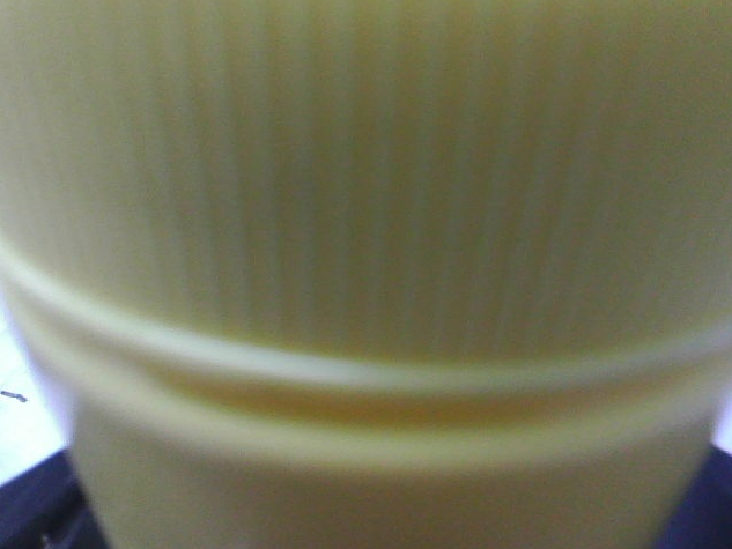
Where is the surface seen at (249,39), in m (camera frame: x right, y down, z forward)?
(-0.026, -0.052, 0.126)

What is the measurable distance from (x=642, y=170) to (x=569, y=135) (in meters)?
0.021

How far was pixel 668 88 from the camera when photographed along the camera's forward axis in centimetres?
12.5

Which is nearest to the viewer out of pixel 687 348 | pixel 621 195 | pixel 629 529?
pixel 629 529

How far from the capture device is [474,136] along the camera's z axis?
13.1cm

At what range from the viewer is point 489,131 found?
0.427ft

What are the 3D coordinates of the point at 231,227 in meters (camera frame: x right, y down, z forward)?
(-0.036, -0.013, 0.153)

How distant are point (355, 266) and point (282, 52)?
5.7cm

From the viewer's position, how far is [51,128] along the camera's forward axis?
0.149 metres

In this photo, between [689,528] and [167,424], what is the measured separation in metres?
0.083

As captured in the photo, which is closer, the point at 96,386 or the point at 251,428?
the point at 251,428

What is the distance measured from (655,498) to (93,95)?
14.4cm

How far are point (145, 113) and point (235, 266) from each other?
0.046 m

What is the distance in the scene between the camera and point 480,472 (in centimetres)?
12.7

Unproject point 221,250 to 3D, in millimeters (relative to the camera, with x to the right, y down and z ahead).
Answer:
(-40, -7, 158)

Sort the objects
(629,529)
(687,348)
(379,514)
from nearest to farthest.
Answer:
(629,529) < (379,514) < (687,348)

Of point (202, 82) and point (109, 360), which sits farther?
point (109, 360)

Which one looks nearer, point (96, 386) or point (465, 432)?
point (465, 432)

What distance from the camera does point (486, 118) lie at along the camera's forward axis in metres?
0.129

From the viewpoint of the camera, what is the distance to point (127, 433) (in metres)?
0.090

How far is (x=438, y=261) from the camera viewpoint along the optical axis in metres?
0.148

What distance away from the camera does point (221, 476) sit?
0.123m

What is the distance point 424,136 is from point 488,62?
0.021 m
